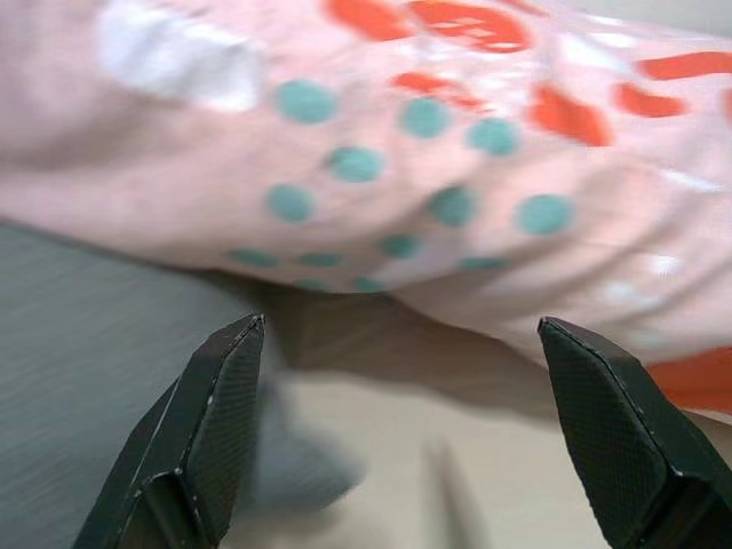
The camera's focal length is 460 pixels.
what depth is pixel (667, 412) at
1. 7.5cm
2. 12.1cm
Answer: 1
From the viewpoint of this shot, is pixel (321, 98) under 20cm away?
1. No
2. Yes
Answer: 2
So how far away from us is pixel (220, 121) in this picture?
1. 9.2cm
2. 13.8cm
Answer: 2
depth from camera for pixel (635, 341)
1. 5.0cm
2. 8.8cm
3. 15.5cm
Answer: 3
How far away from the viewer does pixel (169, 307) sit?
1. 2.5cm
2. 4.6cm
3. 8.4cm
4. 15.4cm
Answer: 4
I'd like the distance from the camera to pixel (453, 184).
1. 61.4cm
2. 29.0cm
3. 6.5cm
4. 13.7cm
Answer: 4
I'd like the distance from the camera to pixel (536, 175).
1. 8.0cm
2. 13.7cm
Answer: 2
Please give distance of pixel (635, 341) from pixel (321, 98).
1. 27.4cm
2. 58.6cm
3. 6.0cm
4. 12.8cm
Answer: 4
